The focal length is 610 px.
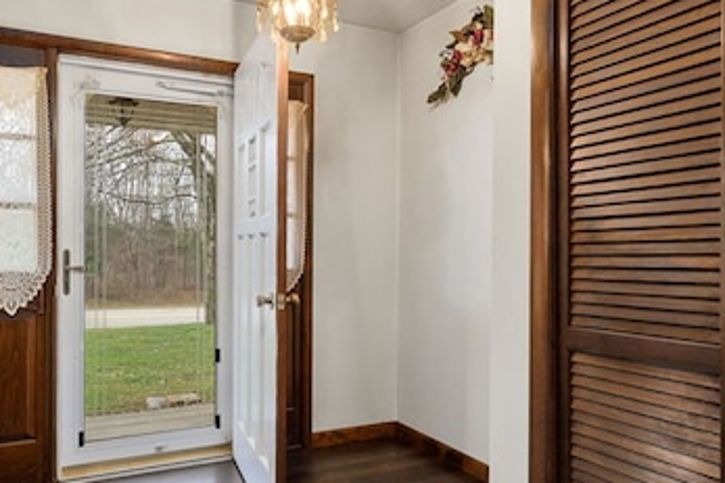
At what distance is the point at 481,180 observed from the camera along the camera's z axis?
314cm

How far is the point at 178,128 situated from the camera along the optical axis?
329 cm

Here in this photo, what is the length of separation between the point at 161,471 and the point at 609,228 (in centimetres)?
246

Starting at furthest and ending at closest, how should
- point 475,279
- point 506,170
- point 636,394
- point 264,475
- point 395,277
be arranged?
point 395,277
point 475,279
point 264,475
point 506,170
point 636,394

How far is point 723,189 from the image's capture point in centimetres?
135

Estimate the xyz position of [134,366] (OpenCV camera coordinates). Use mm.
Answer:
(-1258, 690, 3236)

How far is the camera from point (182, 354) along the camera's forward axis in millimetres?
3367

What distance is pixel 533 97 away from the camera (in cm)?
178

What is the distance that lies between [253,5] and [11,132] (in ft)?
4.67

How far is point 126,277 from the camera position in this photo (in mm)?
3191

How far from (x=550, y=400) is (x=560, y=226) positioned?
476 millimetres

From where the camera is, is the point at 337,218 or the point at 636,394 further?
the point at 337,218

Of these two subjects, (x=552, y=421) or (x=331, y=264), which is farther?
(x=331, y=264)

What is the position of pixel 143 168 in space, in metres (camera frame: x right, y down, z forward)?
(-1.20, -0.40, 3.23)

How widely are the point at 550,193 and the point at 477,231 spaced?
4.71 feet

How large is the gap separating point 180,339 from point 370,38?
2099 millimetres

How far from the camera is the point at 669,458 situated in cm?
146

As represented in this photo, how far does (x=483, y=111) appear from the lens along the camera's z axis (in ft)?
10.3

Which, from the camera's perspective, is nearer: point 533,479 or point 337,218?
point 533,479

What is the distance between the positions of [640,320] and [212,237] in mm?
2389

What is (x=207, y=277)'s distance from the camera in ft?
11.1

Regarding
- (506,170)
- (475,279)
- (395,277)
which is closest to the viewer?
(506,170)

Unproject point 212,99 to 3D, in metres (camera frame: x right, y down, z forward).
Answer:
(-0.83, -0.77, 3.29)
